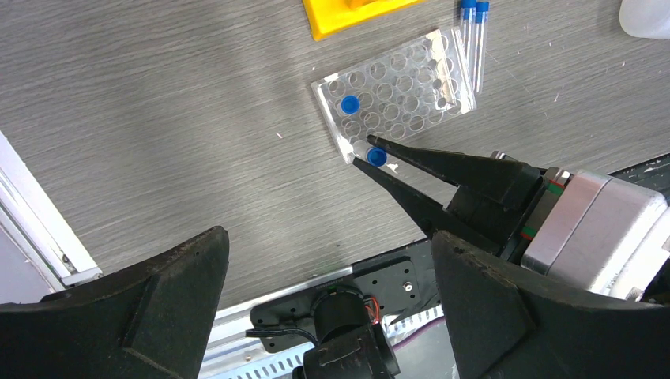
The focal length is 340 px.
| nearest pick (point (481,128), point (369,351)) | Point (369,351). |
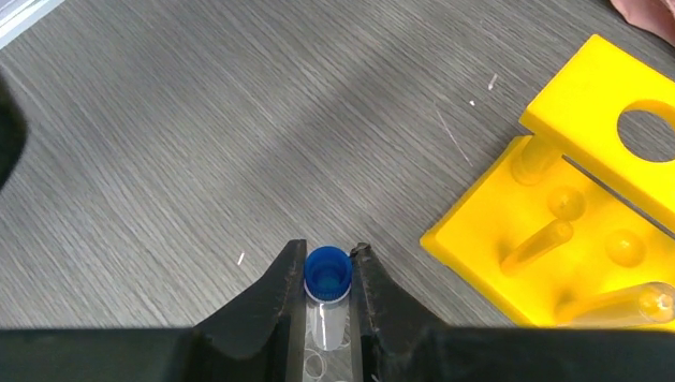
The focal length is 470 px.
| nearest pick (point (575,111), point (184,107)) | Point (575,111). |
